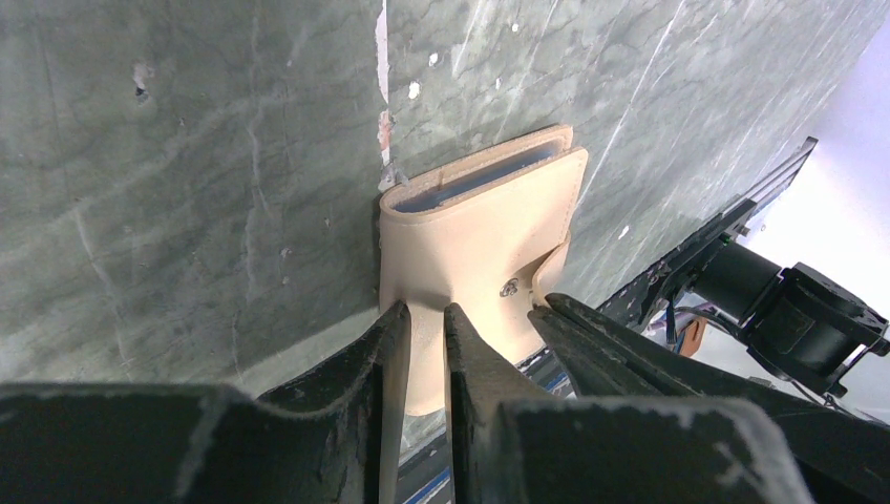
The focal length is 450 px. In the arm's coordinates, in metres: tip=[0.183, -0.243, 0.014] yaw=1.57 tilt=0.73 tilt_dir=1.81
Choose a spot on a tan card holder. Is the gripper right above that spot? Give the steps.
Tan card holder: at (473, 221)
Where the gripper would land: (425, 308)
Offset right in the picture ≈ 0.016 m
Offset up in the picture ≈ 0.030 m
Picture right, in the arm's axes = (cos(yaw), sin(yaw)) = (cos(1.57), sin(1.57)) = (0.001, 1.000)
Picture up, in the arm's axes = (-sin(yaw), cos(yaw)) = (-1.000, 0.001)
Move = offset right * picture right + offset up * picture up = 0.016 * (0.001, 1.000) + 0.030 * (-1.000, 0.001) = (-0.030, 0.016) m
Target = tip + move = (0.183, -0.243) + (-0.030, 0.016) = (0.153, -0.227) m
Distance to move = sqrt((-0.030)^2 + 0.016^2) = 0.034 m
Lined up (within 0.02 m)? 0.034 >= 0.02, so no
